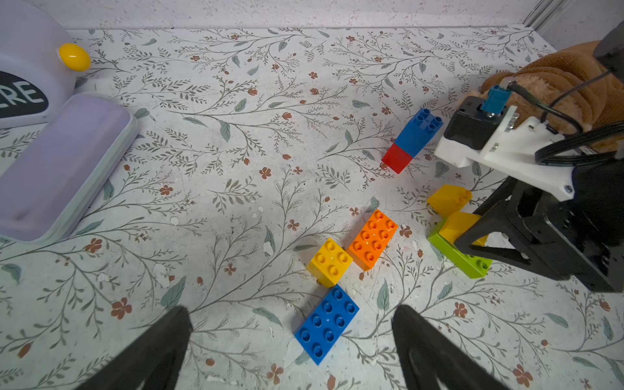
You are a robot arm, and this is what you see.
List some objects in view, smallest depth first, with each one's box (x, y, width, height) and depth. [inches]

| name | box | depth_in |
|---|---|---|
| blue toy brick | [295, 285, 64, 80] | 8.2 |
| purple plastic container | [0, 94, 138, 149] | 8.7 |
| orange toy brick | [347, 210, 51, 61] | 9.6 |
| blue toy brick | [395, 109, 48, 49] | 10.1 |
| red toy brick | [382, 144, 30, 30] | 11.8 |

